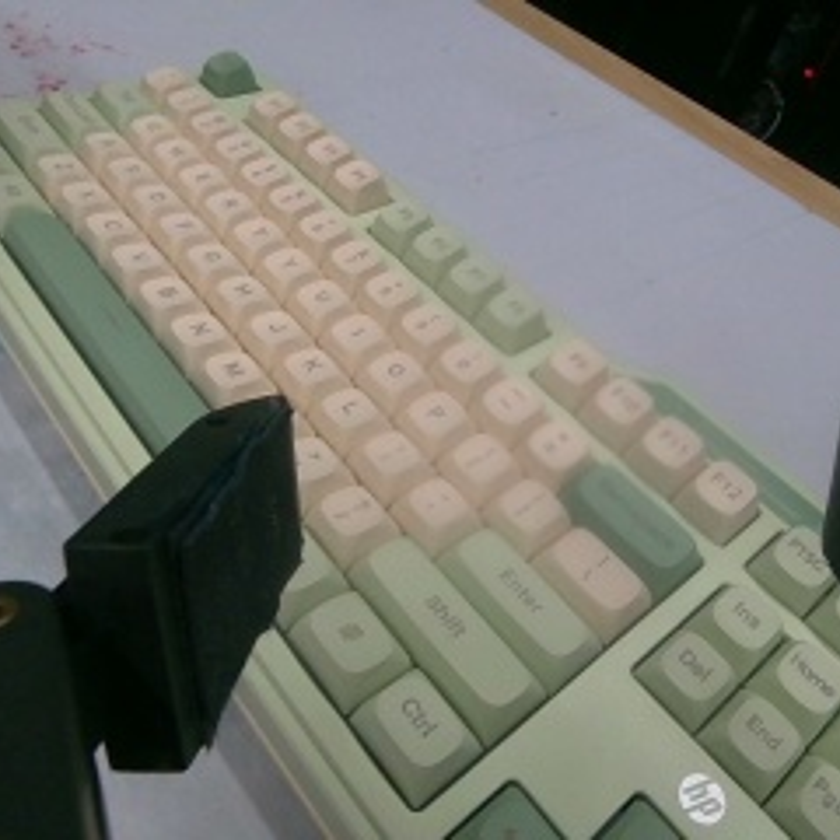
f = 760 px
> Would you mind estimating how wide the Ctrl key @ (418, 740) is?
Approximately 17 mm
> The green space bar @ (155, 397) and the Ctrl key @ (418, 740): which is further from the camera?
The green space bar
